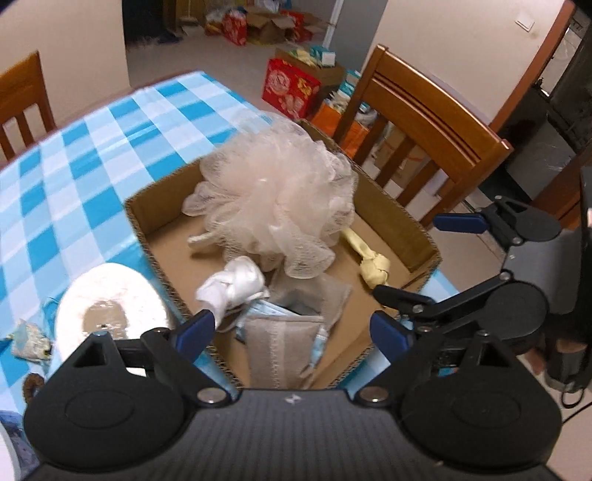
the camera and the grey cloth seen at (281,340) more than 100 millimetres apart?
yes

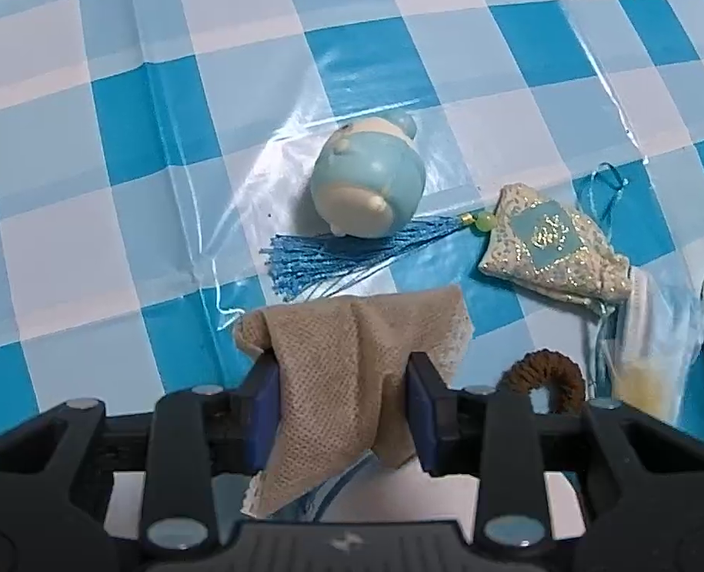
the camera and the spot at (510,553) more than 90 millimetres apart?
no

